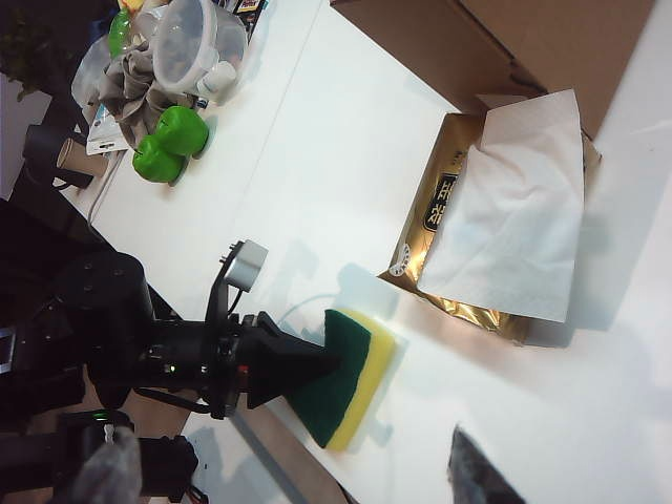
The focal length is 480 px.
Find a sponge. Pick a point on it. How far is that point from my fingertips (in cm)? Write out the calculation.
Where the fingertips would meet: at (297, 436), depth ≈ 9.6 cm
Sponge: at (357, 379), depth ≈ 39.7 cm
Ahead = object depth - fingertip depth = 39.7 - 9.6 = 30.1 cm
Right of the fingertips ≈ 2.2 cm
Down from the fingertips ≈ 7.0 cm
Straight-line distance = sqrt(ahead^2 + right^2 + down^2) = sqrt(30.1^2 + 2.2^2 + 7.0^2) = 31.0 cm
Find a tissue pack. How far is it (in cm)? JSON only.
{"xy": [495, 231], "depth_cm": 28.8}
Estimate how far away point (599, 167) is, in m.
0.31
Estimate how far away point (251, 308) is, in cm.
56.5
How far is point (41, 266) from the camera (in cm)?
164.8
